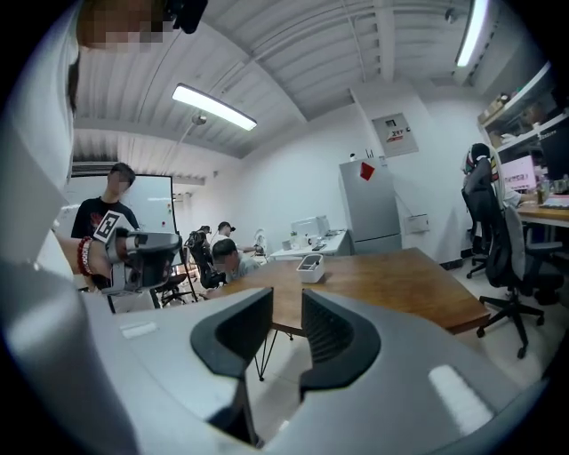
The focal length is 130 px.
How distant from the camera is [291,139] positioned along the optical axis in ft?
7.427

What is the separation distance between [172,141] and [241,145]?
1427 millimetres

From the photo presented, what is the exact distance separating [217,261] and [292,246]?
69.1 cm

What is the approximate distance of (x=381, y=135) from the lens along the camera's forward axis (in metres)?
1.355

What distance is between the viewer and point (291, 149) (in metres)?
2.278

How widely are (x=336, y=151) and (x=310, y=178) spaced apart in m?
0.592

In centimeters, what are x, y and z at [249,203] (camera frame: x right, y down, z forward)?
(-82.9, -48.1, 289.0)

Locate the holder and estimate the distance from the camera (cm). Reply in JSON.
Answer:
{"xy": [310, 266], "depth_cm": 60.7}

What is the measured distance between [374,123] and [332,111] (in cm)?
82.6

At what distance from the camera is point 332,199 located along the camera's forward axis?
1973 mm

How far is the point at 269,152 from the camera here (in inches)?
99.78

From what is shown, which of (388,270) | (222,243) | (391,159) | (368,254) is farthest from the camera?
(391,159)

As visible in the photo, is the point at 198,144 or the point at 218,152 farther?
the point at 218,152

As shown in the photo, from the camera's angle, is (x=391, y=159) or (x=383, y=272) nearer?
(x=383, y=272)

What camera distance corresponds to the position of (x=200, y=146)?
2096 mm

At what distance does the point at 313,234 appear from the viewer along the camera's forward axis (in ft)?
4.390

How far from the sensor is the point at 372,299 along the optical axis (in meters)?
0.333

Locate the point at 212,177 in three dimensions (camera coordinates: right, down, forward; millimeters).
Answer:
(-2302, -1463, 3696)
